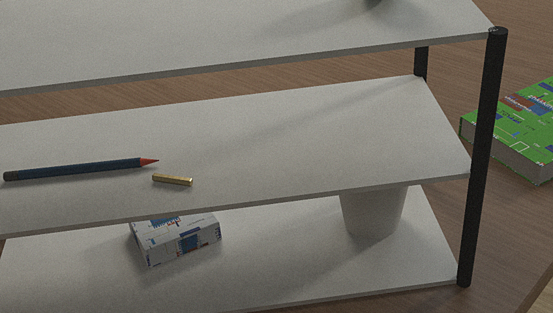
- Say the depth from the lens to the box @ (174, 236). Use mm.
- approx. 690 mm
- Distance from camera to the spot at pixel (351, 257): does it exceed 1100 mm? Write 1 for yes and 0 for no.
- 0
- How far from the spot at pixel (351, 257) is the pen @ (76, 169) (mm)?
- approx. 289 mm
